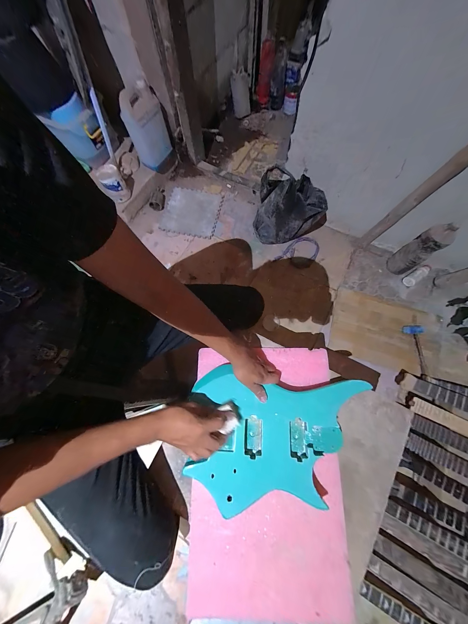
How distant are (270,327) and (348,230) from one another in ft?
2.200

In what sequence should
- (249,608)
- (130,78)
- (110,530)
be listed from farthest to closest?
(130,78) → (249,608) → (110,530)

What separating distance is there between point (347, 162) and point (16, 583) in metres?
1.993

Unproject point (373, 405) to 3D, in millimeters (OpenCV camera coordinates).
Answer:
(339, 228, 515)

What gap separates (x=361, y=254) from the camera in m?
1.094

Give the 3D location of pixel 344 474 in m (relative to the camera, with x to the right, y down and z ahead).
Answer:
(0.253, 0.373, 0.486)

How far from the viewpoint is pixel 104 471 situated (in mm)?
396

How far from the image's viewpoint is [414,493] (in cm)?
71.6

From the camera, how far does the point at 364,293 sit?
1033mm

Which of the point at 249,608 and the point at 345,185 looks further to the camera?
the point at 345,185

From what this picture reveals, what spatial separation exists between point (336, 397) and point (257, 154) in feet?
4.481

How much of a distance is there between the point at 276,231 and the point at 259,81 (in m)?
1.055

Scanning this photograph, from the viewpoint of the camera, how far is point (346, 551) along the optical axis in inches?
17.08

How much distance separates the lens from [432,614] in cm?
63.9

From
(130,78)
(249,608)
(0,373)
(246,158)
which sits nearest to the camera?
(0,373)

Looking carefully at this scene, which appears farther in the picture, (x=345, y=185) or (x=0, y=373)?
(x=345, y=185)

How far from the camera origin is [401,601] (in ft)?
2.161

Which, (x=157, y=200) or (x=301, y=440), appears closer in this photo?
(x=301, y=440)

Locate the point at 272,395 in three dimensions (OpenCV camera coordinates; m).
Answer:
(0.089, 0.195, 0.491)

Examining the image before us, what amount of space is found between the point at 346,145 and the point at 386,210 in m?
0.330

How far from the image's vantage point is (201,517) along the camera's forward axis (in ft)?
1.555

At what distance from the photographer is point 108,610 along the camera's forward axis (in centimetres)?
71.9

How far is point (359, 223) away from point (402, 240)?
20.6cm
